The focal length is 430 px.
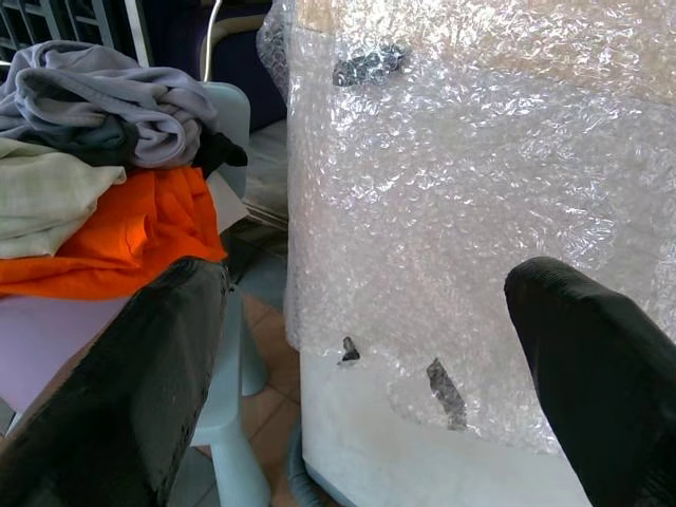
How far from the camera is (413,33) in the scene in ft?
0.868

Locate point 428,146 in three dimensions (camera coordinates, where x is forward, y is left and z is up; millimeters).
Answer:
(281, -58, 65)

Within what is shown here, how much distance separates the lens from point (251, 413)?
916 millimetres

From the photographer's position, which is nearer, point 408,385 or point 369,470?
point 408,385

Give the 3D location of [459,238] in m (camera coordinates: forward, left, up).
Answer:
(0.286, -0.080, 0.005)

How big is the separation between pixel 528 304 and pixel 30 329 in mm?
445

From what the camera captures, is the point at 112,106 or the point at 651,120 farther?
the point at 112,106

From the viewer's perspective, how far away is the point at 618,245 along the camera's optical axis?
230 millimetres

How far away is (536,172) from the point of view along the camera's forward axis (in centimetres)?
24.4

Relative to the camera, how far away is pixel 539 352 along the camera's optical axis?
9.0 cm

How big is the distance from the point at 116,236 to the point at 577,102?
0.343 m

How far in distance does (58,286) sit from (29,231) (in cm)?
4.7

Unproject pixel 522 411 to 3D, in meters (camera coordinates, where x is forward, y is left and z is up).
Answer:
(0.280, -0.119, -0.108)

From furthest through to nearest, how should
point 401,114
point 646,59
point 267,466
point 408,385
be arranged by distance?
point 267,466, point 408,385, point 401,114, point 646,59

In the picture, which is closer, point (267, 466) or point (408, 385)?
point (408, 385)

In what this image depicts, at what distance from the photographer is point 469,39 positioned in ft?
0.806

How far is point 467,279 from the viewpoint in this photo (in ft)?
0.954

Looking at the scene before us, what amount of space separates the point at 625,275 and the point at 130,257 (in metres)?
0.349

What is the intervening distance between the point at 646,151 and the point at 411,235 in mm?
144

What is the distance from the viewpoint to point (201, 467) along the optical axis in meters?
0.840

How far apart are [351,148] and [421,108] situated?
0.062 m

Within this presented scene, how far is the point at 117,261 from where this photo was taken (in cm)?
35.5

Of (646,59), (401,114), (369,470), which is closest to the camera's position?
(646,59)
